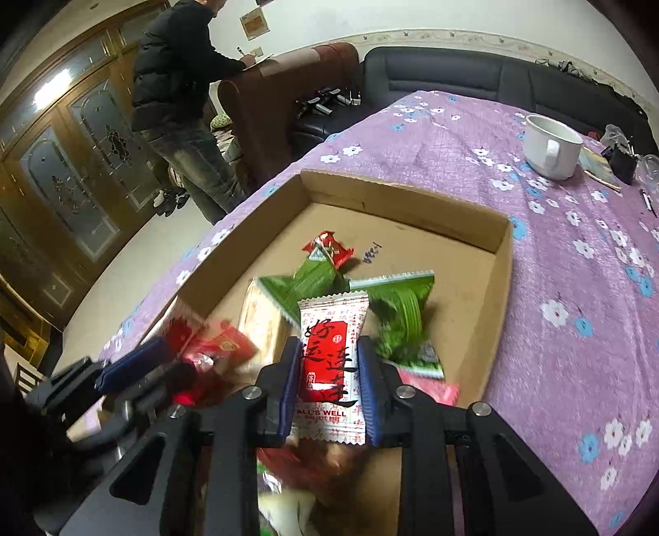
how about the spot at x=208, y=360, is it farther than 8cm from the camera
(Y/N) Y
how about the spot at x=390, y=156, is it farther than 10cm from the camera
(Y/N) Y
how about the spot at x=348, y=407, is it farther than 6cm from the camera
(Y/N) Y
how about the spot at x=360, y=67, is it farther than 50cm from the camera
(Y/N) Y
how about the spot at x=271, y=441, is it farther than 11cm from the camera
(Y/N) N
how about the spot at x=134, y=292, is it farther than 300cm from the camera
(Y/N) N
